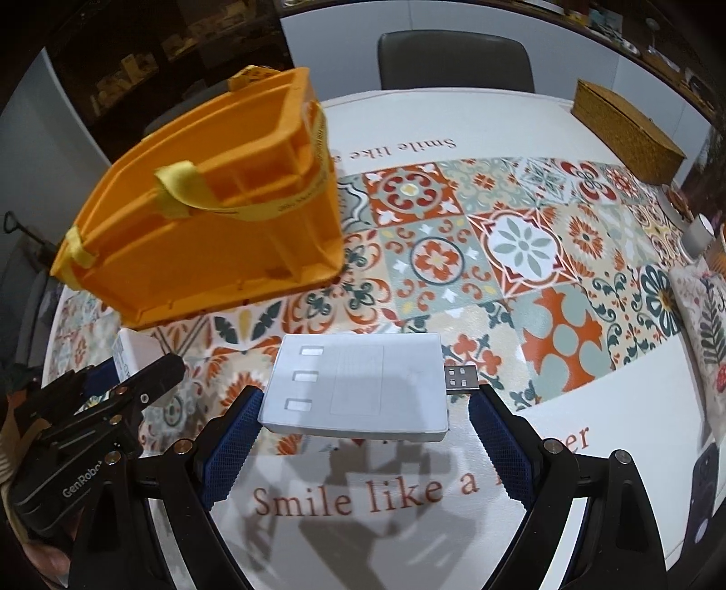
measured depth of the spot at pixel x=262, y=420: 10.2 centimetres
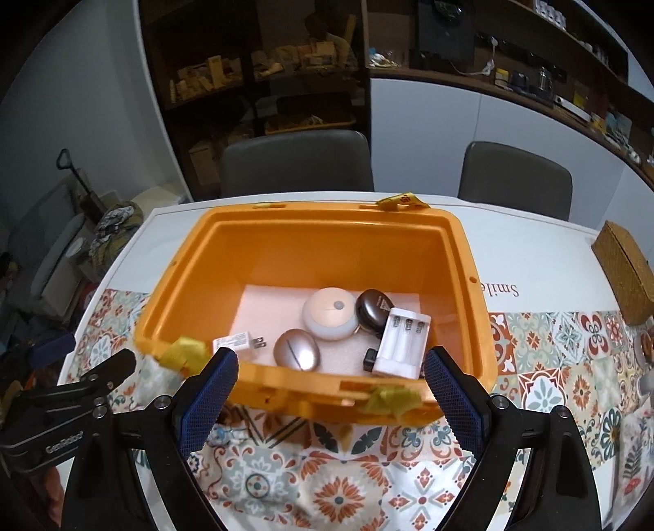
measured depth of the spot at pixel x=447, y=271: 22.0 centimetres
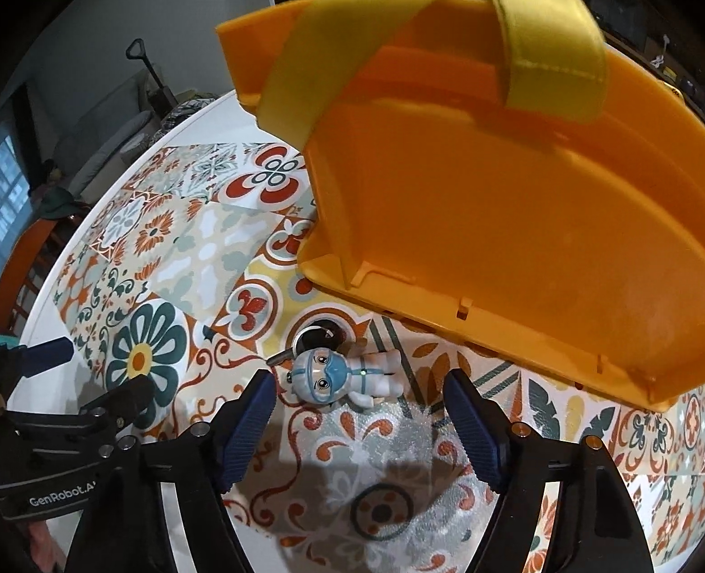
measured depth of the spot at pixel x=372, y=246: 13.3 centimetres
